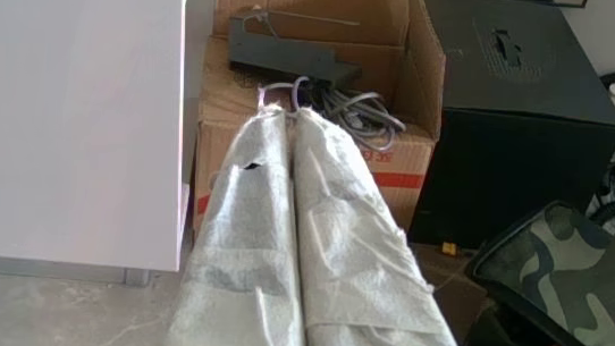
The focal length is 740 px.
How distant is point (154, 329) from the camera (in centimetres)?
94.2

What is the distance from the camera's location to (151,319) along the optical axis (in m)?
0.955

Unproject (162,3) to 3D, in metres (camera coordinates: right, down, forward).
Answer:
(-0.133, -0.155, 0.661)

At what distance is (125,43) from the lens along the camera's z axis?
26.96 inches

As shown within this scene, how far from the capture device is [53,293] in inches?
38.07

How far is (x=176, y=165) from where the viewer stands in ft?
2.564

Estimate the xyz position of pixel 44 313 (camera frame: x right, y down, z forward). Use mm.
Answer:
(-349, 188, 936)

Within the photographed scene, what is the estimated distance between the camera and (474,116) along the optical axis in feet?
3.252

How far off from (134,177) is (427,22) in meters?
0.453

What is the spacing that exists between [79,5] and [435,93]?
482 mm

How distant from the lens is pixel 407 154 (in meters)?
0.960

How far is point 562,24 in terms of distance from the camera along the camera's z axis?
1.239 metres

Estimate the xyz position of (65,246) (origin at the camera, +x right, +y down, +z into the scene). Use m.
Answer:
(-0.293, 0.090, 0.856)

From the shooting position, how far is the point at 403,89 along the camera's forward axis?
3.605 ft

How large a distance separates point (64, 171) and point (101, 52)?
163mm
